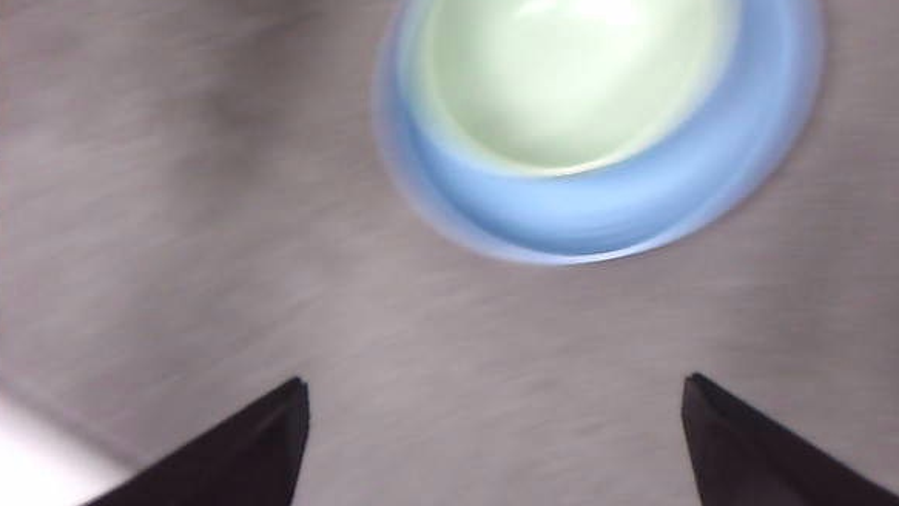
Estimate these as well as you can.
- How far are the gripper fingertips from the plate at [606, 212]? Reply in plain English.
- Close to 22.7 cm.
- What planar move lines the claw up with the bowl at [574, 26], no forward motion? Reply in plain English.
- Move the gripper 4.2 cm to the right and 4.0 cm up.
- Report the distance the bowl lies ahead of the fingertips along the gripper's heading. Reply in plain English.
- The bowl: 28.1 cm.
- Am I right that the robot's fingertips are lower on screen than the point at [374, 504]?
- No.
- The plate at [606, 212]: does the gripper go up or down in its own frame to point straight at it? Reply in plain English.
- In the gripper's frame, the vertical direction toward the plate at [606, 212] is down.
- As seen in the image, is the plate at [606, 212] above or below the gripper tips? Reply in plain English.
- In the image, the plate at [606, 212] is above the gripper tips.
